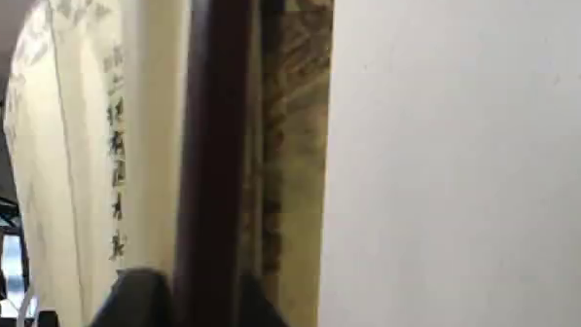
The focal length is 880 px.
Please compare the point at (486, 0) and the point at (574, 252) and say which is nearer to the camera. The point at (574, 252) is the nearer one.
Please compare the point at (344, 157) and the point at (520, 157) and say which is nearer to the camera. The point at (520, 157) is the nearer one.
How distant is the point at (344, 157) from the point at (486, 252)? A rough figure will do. Best guess: 5 inches.
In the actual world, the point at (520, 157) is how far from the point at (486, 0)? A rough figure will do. The distance is about 3 inches.
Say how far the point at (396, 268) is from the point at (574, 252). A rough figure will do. Roughly 4 inches in a straight line.
